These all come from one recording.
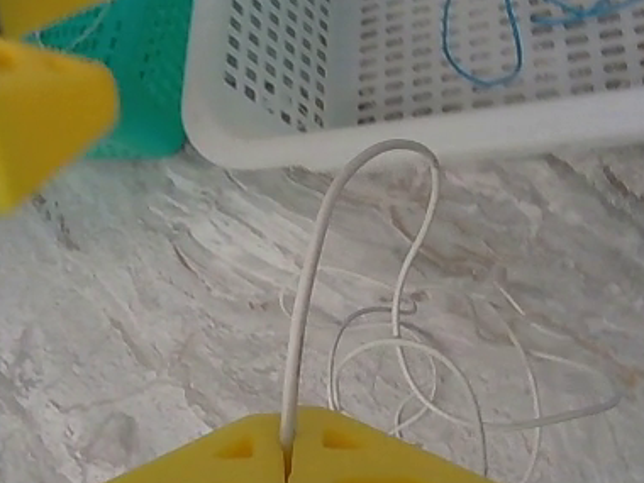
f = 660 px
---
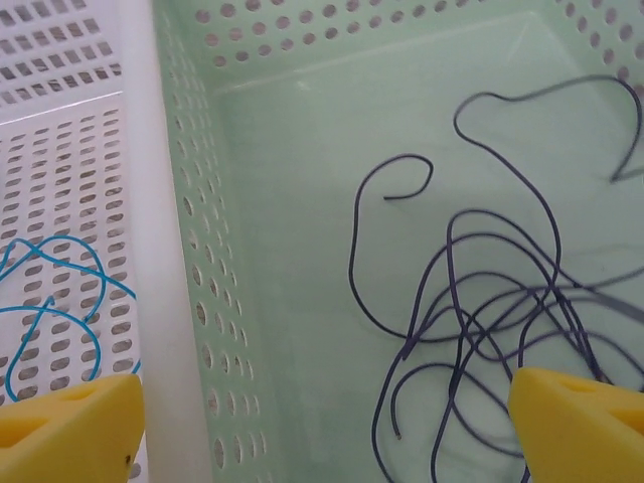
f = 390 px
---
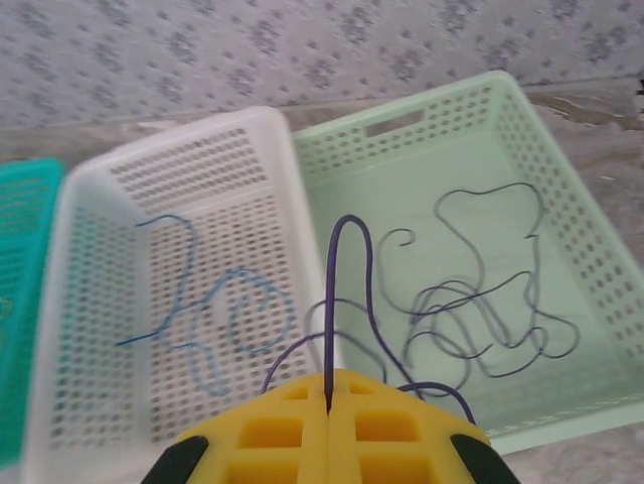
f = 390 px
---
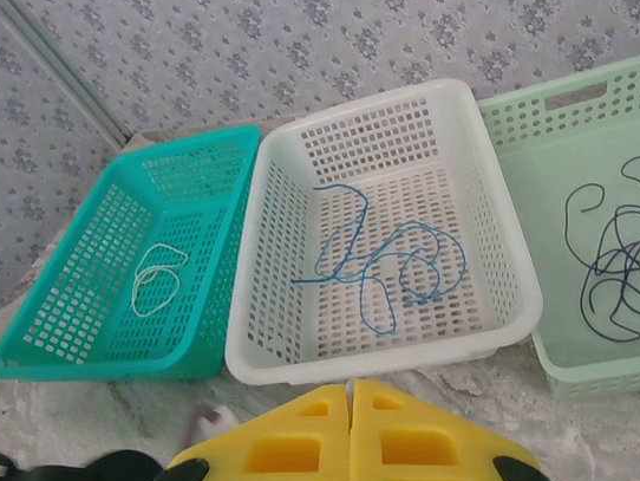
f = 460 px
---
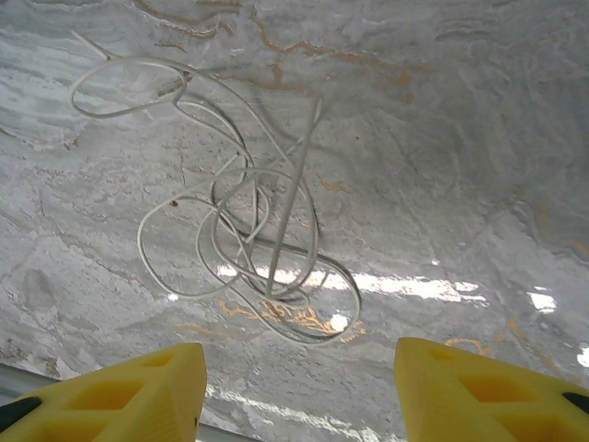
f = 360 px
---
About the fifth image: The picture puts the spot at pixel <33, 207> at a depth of 226 millimetres.
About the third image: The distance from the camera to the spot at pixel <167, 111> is 623 millimetres.
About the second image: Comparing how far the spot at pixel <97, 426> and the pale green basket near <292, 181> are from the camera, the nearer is the spot at pixel <97, 426>.
